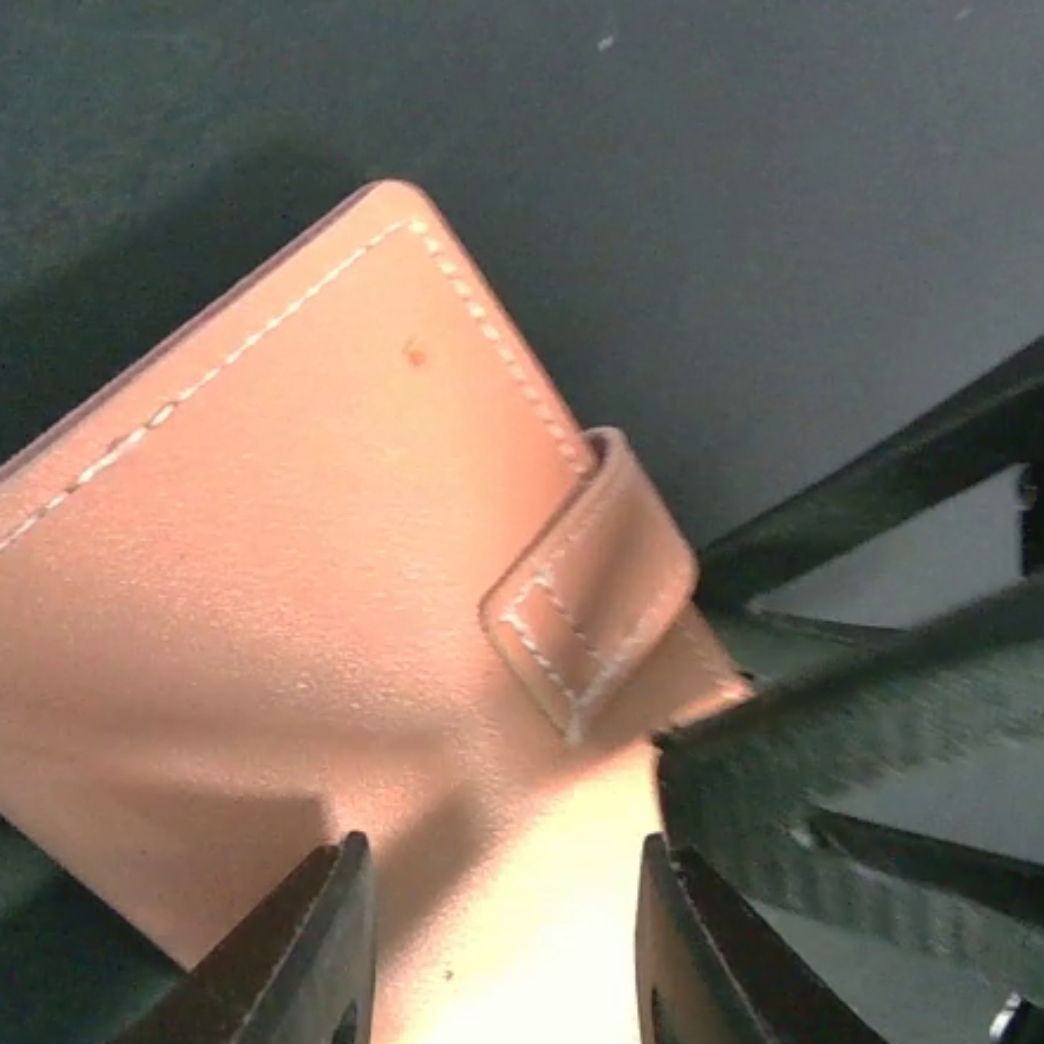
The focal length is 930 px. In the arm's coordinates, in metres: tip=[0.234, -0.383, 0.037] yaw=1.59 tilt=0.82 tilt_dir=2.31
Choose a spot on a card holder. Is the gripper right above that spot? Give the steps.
Card holder: at (286, 709)
Spot straight below the gripper: (444, 871)
Gap right in the picture ≈ -0.020 m
Gap up in the picture ≈ 0.019 m
Picture right, in the arm's axes = (cos(yaw), sin(yaw)) = (cos(1.59), sin(1.59)) = (-0.019, 1.000)
Picture up, in the arm's axes = (-sin(yaw), cos(yaw)) = (-1.000, -0.019)
Move = gap right · picture right + gap up · picture up = -0.020 · (-0.019, 1.000) + 0.019 · (-1.000, -0.019) = (-0.019, -0.020) m
Goal = tip + move = (0.234, -0.383) + (-0.019, -0.020) = (0.215, -0.403) m
Length of the move = √((-0.019)² + (-0.020)²) = 0.028 m
Lined up (within 0.02 m)? 0.028 ≥ 0.02, so no
